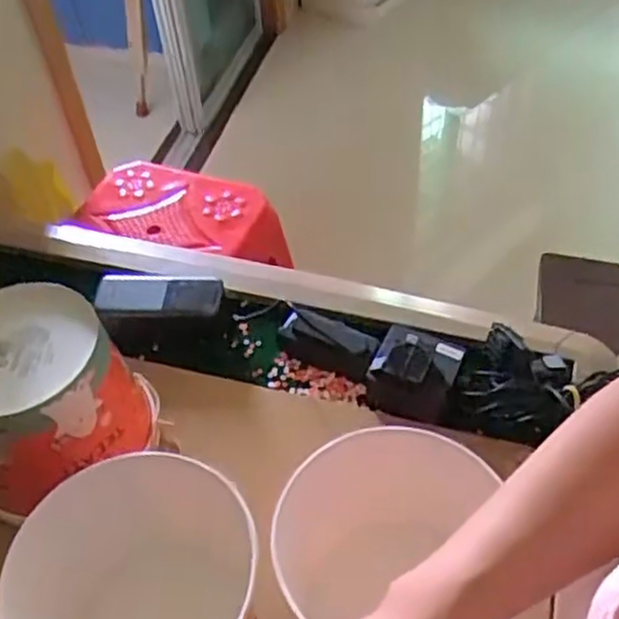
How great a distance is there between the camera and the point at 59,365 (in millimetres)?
574

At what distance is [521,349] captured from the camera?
687 millimetres

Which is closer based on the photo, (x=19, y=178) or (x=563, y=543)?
(x=563, y=543)

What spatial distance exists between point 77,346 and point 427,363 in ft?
1.01

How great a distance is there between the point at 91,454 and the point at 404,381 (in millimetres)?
276

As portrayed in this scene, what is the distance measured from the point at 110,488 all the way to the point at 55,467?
0.10 meters

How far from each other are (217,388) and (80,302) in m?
0.17

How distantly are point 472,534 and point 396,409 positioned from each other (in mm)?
295

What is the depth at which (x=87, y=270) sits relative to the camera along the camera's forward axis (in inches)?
33.36

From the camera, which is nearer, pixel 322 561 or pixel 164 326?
pixel 322 561

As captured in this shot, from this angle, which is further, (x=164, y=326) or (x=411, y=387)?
(x=164, y=326)

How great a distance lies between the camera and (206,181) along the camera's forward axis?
1186mm

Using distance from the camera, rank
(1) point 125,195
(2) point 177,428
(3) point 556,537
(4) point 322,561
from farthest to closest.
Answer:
(1) point 125,195 → (2) point 177,428 → (4) point 322,561 → (3) point 556,537

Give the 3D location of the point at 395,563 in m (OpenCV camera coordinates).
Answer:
(0.073, 0.213, 0.620)

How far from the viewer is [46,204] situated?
132.4 centimetres

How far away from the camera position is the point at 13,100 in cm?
145.8

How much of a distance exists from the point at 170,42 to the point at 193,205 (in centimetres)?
150.4

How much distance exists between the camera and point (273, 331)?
762 mm

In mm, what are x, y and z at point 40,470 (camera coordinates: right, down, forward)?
(-221, 132, 611)

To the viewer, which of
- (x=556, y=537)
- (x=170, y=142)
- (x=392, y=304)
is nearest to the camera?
(x=556, y=537)

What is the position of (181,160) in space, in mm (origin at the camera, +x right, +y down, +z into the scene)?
(-433, -504, 2477)

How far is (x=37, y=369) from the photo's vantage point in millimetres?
577

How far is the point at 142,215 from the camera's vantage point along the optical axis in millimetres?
1176
